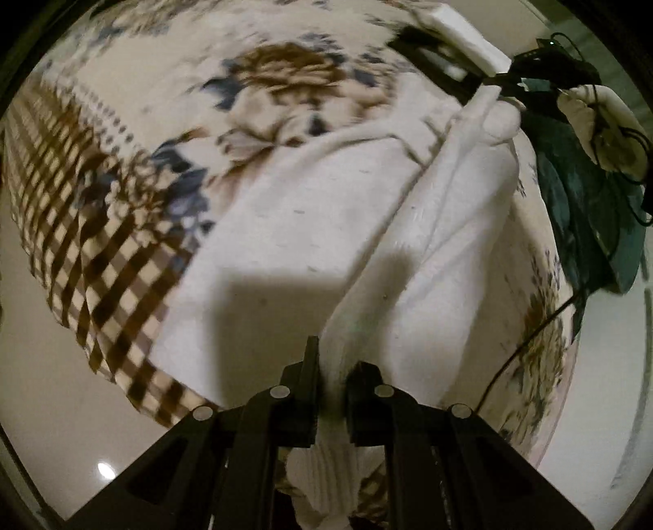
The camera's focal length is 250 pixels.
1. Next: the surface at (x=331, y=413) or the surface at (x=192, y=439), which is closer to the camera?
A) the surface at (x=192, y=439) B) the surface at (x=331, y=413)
A
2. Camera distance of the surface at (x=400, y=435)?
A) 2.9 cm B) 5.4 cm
B
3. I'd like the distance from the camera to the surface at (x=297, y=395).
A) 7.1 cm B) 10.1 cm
A
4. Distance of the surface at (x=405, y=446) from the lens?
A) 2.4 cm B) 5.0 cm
B
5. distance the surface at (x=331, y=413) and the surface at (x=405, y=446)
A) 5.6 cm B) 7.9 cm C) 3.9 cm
C
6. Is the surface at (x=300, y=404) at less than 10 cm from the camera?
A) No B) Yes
B
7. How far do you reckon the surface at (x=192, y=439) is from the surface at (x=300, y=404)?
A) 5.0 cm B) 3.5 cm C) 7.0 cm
B
